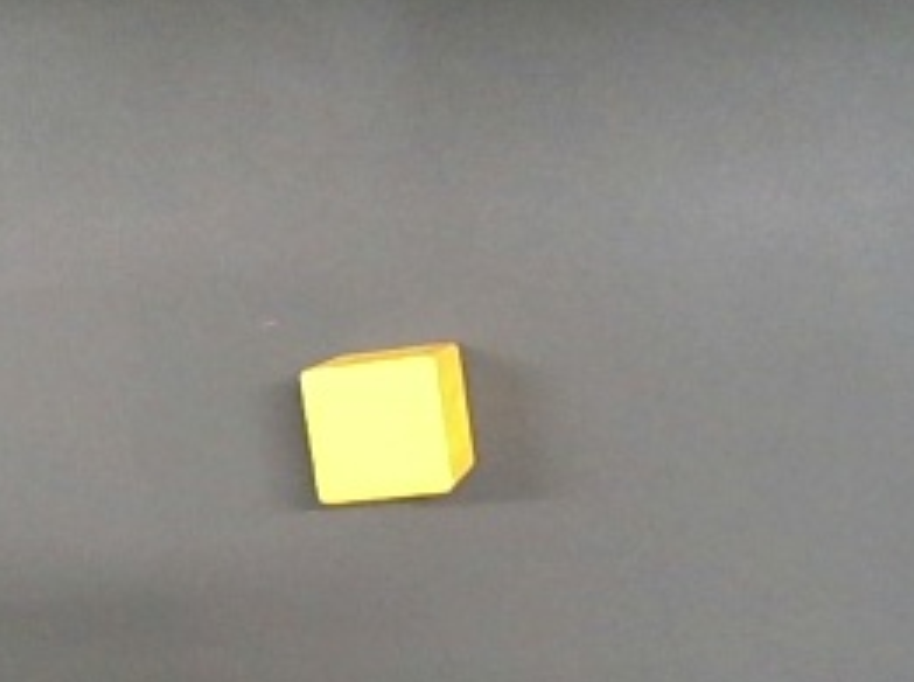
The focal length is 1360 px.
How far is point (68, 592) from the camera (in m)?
0.566
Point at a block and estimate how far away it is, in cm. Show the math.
Position in the image: (386, 414)
Edge pixels: (310, 435), (466, 415)
Apparent size = sqrt((466 - 310)^2 + (435 - 415)^2) = 157 px
Physical size: about 5.8 cm
Depth = focal length * physical size / apparent size = 1360 * 5.8 / 157 = 50.2 cm
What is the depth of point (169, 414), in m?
0.548
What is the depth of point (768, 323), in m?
0.502
